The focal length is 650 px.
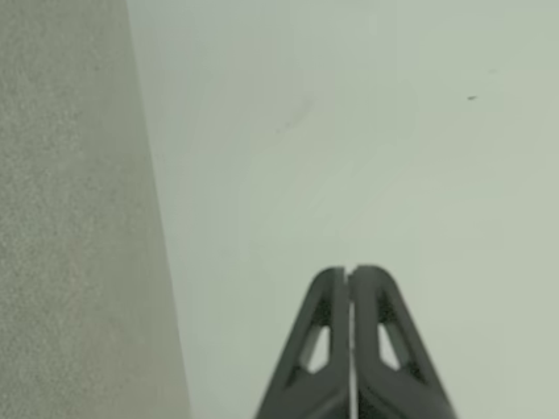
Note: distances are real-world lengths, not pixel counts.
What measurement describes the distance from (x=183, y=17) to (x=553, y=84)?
334 millimetres

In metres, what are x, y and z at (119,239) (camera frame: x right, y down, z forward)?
(-0.079, 0.015, 0.331)

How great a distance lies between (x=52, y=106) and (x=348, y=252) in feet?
1.484

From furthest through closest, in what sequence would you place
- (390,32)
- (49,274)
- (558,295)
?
(558,295)
(390,32)
(49,274)

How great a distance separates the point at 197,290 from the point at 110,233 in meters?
0.424

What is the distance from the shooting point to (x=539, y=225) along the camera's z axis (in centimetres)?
64.5

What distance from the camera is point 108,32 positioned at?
12.71 inches

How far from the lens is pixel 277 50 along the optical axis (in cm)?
57.7

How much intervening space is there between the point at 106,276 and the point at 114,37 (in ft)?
0.390

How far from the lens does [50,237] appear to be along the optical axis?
0.261m

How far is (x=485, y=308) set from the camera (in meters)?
0.708

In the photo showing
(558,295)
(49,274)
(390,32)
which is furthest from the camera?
(558,295)

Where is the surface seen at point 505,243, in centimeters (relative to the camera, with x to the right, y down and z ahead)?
(23.4, 3.5, 66.0)

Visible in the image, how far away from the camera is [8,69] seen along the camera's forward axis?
0.756ft

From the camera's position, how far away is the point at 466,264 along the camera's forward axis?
0.680 m

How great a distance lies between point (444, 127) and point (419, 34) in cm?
9.3

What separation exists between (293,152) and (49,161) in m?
0.385

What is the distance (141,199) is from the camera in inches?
14.69

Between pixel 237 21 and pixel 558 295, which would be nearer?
pixel 237 21

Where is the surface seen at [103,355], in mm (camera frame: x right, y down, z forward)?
(-81, 67, 308)

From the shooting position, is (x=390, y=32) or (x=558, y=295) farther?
(x=558, y=295)

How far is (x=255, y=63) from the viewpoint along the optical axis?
58.5 centimetres
